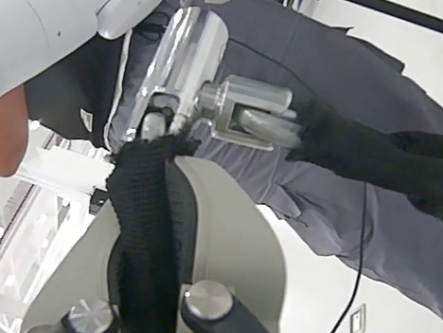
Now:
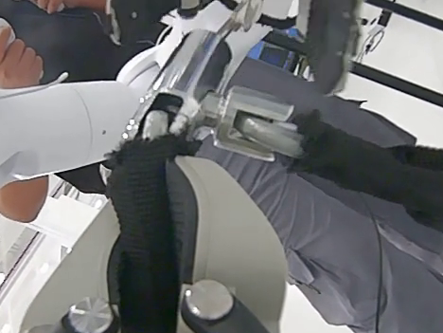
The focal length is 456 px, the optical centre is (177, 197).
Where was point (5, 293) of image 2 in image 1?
[5, 246]
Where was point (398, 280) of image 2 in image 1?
[386, 209]
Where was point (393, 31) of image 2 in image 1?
out of view
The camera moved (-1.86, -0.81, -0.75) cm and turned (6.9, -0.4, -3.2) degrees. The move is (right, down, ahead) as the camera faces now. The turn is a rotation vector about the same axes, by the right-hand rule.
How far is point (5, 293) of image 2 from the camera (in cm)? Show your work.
Same point in image 1: (5, 246)
Lens distortion: small
Corrected for the turn = (5, 246) rotated by (-6.9, 0.4, 3.2) degrees = (1, 292)
Disparity in x = 1 − 5 = -4 px, too small to triangulate
Estimated depth ≈ 468.6 cm
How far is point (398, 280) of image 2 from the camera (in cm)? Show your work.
Same point in image 1: (386, 209)
Lens distortion: small
Corrected for the turn = (386, 209) rotated by (-6.9, 0.4, 3.2) degrees = (390, 276)
Disparity in x = 390 − 398 = -8 px, too small to triangulate
Estimated depth ≈ 83.3 cm
